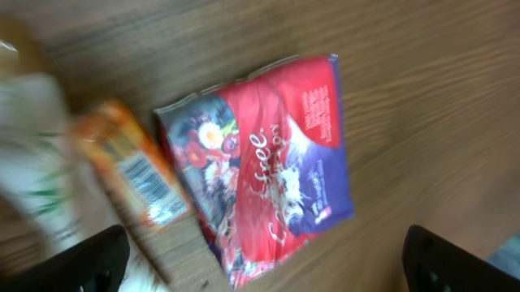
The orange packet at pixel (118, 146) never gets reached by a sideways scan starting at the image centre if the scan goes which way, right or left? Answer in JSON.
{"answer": "right"}
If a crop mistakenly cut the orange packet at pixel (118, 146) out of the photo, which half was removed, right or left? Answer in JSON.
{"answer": "left"}
